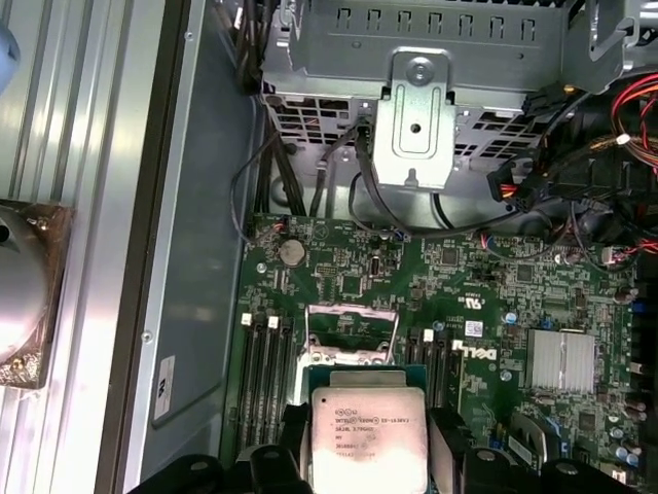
the cpu cover at pixel (352, 331) range from camera (cm)	31.5
point (586, 218) camera range (cm)	30.9
point (338, 27) range from camera (cm)	25.4
camera-to-point (272, 393) distance (cm)	31.3
estimated 3D distance, the cpu cover at pixel (352, 331) to point (586, 218) (cm)	20.0
point (33, 104) z distance from camera (cm)	36.9
